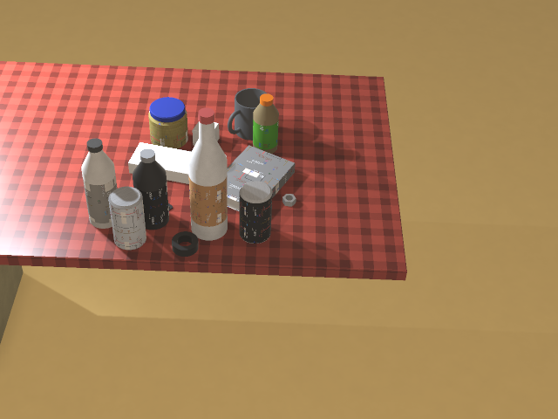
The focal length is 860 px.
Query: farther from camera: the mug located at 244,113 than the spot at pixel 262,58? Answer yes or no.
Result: no
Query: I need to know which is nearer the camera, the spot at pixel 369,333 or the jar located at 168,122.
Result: jar located at 168,122
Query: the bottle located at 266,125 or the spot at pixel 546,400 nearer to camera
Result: bottle located at 266,125
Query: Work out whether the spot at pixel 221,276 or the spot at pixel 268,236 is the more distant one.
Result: spot at pixel 221,276
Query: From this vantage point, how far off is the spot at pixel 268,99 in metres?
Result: 1.92
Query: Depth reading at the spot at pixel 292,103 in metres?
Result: 2.15
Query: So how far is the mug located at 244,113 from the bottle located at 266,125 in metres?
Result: 0.08
